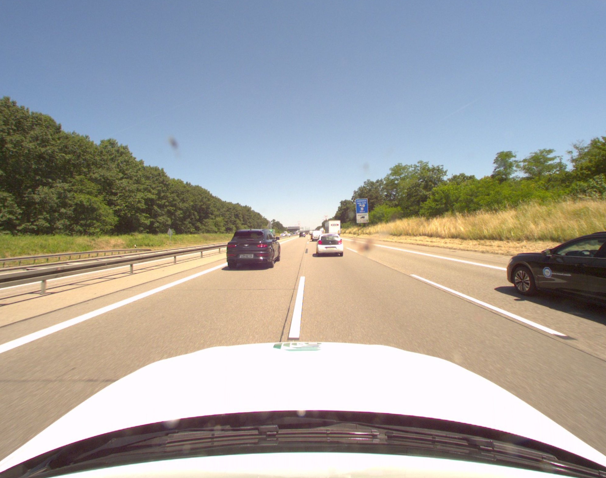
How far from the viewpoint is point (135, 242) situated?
46677mm

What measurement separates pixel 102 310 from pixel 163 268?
812 cm

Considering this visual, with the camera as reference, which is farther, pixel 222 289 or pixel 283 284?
pixel 283 284

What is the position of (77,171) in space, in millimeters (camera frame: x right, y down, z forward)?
(-43914, -12952, 56114)

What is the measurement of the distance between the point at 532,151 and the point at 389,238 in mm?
19024

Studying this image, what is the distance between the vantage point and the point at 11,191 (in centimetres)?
4340

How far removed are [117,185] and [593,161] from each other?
6783 centimetres

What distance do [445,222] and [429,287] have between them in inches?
1060

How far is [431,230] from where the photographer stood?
109ft

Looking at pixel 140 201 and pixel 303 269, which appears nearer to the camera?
pixel 303 269

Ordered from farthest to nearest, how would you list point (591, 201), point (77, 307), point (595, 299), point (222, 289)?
point (591, 201)
point (222, 289)
point (77, 307)
point (595, 299)

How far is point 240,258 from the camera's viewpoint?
1023cm

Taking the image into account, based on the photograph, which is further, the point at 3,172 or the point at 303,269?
the point at 3,172

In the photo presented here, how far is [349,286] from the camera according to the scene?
8043mm

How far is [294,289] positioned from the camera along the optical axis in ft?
25.8

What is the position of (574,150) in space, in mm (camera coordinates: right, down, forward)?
(25641, -8317, 28734)

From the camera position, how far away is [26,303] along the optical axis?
22.1 ft

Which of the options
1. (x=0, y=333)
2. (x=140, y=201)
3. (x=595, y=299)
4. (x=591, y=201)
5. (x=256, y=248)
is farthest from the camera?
(x=140, y=201)

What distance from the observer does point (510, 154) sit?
124 ft

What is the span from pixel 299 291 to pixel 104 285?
624cm

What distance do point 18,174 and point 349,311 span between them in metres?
50.1

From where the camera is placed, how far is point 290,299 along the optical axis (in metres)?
6.64

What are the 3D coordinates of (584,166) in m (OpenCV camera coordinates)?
(21.06, -5.39, 22.77)
